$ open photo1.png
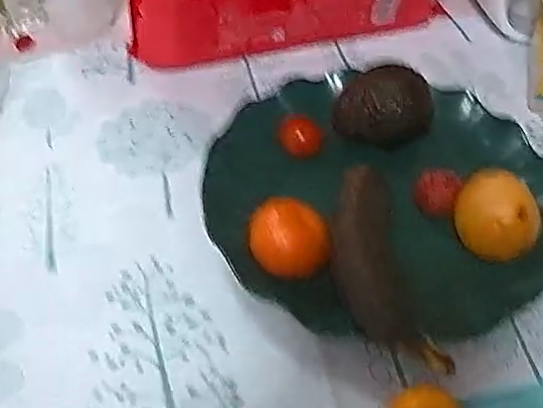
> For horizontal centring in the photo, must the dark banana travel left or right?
left
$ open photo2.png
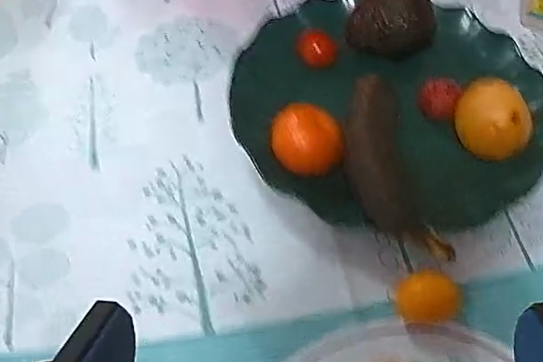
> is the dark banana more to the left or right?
right
